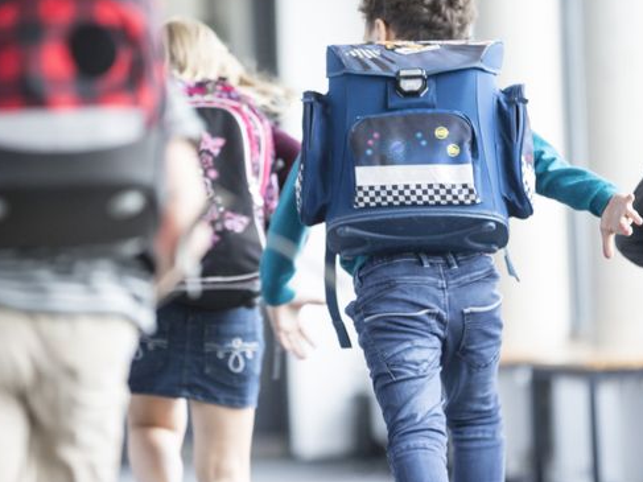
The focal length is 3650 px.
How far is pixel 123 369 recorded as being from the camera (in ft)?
13.9

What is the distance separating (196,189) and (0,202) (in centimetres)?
53

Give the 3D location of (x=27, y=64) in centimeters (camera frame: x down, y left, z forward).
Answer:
(-19, 32, 401)

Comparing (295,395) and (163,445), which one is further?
(295,395)

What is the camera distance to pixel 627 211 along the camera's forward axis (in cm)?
686

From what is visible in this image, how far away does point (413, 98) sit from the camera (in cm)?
687

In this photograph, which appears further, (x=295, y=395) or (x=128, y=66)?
(x=295, y=395)

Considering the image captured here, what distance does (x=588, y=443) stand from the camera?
13405 millimetres

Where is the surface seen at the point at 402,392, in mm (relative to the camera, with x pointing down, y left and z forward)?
(282, -150, 6780)

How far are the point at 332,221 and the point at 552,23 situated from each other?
9.85 meters

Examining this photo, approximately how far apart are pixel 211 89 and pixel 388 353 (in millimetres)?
1089

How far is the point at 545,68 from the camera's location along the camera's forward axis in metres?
16.7

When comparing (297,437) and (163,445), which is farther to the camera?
(297,437)

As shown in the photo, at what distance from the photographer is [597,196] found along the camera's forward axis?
23.4 feet

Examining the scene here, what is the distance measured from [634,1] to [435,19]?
673 centimetres

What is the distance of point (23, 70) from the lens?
400cm

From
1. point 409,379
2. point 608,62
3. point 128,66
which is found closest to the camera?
point 128,66

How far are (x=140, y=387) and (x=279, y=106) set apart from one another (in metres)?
0.76

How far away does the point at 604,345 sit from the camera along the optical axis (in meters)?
13.9

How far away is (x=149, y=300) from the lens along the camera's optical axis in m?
4.39

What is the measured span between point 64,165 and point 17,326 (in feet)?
0.64

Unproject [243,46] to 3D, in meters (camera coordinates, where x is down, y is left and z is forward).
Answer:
(-1.09, 0.44, 20.47)

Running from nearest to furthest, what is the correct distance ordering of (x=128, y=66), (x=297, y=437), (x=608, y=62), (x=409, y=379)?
(x=128, y=66) < (x=409, y=379) < (x=608, y=62) < (x=297, y=437)
